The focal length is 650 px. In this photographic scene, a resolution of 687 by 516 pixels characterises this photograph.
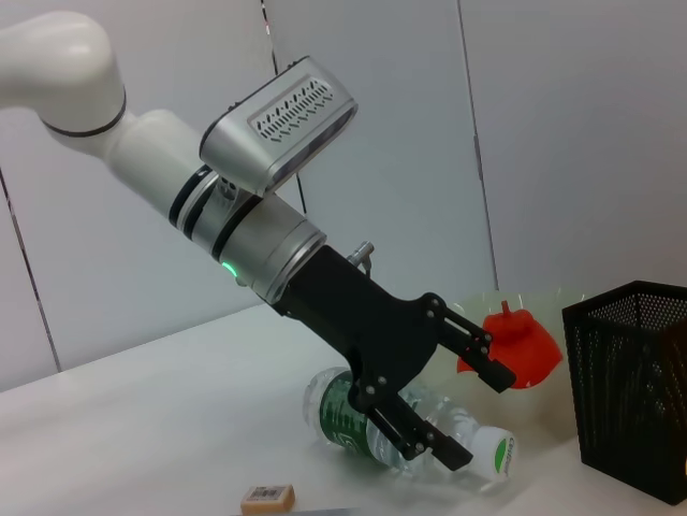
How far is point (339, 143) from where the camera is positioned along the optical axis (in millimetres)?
916

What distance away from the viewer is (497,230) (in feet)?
2.33

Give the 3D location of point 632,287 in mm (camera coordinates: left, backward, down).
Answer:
(-195, -453, 19)

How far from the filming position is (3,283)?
839 mm

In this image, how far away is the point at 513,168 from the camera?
0.67 metres

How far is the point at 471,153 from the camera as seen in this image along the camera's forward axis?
2.326 ft

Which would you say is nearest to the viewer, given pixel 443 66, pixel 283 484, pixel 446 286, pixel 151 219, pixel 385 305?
pixel 385 305

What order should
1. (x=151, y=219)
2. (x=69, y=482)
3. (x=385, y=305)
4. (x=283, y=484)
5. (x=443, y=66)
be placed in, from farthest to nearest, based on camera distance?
(x=151, y=219), (x=443, y=66), (x=69, y=482), (x=283, y=484), (x=385, y=305)

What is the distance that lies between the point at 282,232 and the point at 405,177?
0.44 meters

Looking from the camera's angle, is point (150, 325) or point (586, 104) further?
point (150, 325)

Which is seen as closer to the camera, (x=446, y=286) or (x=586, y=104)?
(x=586, y=104)

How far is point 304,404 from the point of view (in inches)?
21.15

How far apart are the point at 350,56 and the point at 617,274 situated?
439mm

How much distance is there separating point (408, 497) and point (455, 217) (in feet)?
1.26

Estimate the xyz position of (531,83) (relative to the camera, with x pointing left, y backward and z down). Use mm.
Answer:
(-171, -618, -166)

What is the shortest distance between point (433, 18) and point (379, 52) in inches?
4.09

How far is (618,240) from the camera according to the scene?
58.9cm

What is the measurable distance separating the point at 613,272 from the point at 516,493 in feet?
0.85

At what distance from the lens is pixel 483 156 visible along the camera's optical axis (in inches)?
27.35

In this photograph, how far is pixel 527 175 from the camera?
0.65m

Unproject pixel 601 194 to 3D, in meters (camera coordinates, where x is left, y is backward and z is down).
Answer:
(-0.226, -0.589, -0.059)

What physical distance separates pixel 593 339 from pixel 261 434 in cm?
31.3

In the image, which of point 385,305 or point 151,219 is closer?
point 385,305
